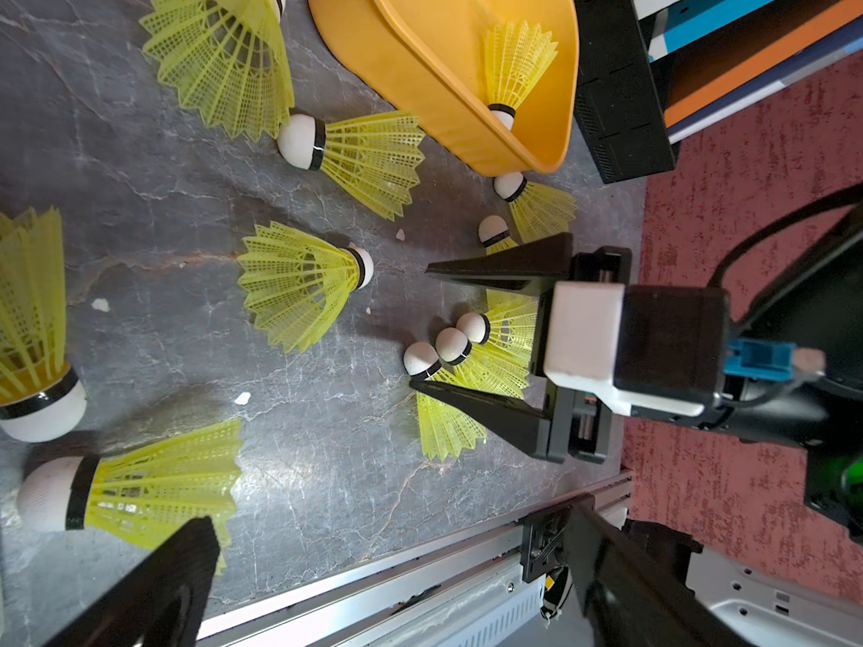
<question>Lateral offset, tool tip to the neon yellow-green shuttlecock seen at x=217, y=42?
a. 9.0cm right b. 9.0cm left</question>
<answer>b</answer>
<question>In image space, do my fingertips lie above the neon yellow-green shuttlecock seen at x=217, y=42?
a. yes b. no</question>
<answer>b</answer>
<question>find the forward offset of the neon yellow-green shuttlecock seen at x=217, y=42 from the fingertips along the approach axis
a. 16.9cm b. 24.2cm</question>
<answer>a</answer>
